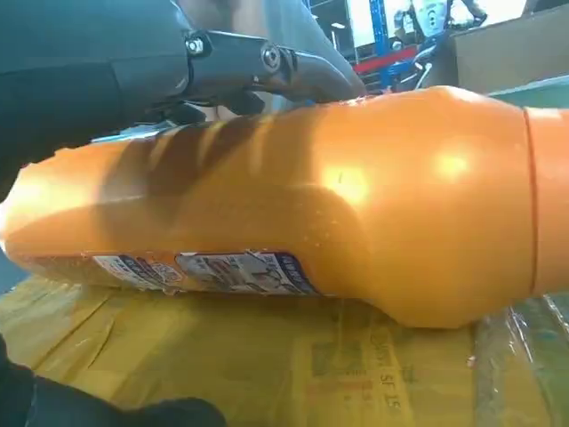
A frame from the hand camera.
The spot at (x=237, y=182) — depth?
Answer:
11.7 cm.
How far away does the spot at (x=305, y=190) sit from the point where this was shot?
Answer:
10.7 cm.
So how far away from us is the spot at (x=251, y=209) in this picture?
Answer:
11.5 cm.
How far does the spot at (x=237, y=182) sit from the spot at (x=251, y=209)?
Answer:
0.9 cm.
